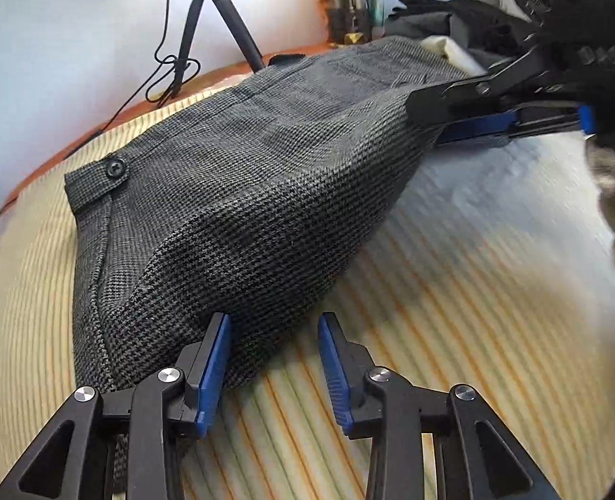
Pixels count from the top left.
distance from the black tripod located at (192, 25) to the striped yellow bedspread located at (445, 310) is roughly 16 in
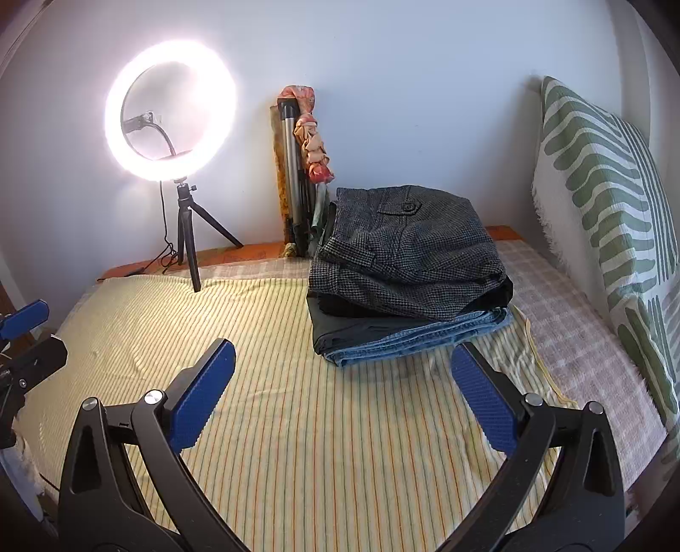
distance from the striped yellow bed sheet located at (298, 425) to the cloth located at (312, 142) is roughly 16 in
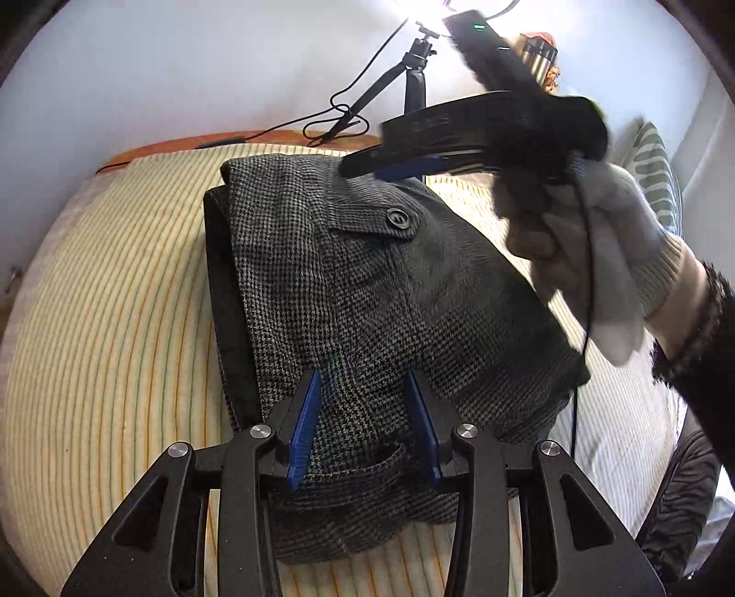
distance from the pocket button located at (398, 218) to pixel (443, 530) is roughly 7 in
